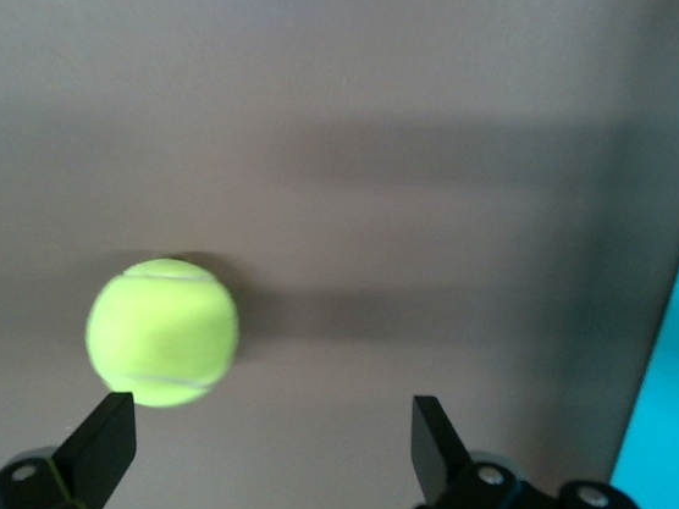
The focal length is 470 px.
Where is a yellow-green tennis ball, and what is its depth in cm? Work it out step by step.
Pixel: (161, 332)
Endpoints: (96, 296), (228, 368)
Size in the image = √((228 - 96)² + (368 - 296)²) = 150 px
Actual size ≈ 7.5 cm
Depth = focal length × actual size / size in the image = 470 × 7.5 / 150 = 23.5 cm
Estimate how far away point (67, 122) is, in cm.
23.0
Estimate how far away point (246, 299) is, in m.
0.264
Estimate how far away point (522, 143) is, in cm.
23.9
